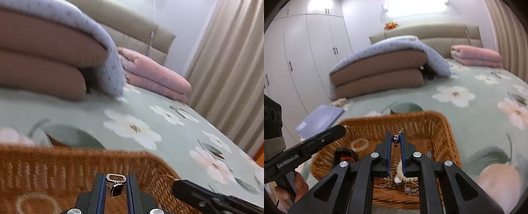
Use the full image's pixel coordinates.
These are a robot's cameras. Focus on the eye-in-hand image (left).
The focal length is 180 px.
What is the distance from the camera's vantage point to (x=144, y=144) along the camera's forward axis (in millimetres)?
469

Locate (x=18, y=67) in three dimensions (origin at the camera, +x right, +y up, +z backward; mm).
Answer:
(-301, 118, -408)

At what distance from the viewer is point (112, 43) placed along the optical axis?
1.895 ft

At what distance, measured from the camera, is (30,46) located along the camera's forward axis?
41.7 cm

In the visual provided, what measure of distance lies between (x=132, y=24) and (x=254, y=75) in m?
1.340

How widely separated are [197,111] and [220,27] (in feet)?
3.775

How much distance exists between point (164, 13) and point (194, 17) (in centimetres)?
51.0

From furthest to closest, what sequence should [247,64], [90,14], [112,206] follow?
[247,64] > [90,14] > [112,206]

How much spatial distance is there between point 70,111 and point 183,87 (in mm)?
1169

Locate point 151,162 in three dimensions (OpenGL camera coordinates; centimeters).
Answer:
(3.4, -9.2, -28.9)

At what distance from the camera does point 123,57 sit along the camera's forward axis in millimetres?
1387

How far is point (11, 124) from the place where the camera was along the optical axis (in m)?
0.298

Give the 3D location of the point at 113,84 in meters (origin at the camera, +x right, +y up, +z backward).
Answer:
(-0.068, 0.084, -0.669)

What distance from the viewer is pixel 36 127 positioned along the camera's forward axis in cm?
32.7

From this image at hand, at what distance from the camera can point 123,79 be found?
27.26 inches

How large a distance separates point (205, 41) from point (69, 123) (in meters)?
2.256

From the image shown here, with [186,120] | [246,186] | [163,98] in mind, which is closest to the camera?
[246,186]

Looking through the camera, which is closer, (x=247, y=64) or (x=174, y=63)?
(x=247, y=64)

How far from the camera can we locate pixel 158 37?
1.852 metres

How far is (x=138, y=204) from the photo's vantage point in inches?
3.21

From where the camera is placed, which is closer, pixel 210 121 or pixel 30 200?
pixel 30 200

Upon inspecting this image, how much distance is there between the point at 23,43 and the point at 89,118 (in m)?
0.283

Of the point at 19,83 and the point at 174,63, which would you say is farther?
the point at 174,63
